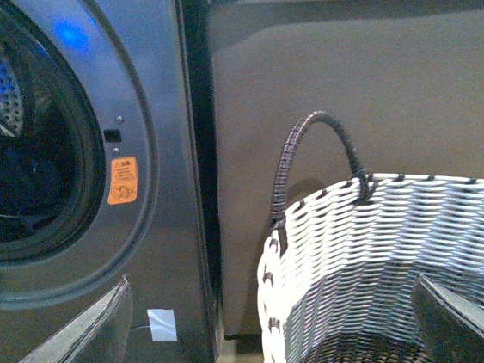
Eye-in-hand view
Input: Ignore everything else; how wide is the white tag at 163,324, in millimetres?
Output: I'd estimate 42 millimetres.
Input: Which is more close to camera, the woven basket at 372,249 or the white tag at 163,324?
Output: Going with the woven basket.
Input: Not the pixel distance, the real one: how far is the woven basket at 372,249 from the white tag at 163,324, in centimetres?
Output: 32.4 centimetres or so.
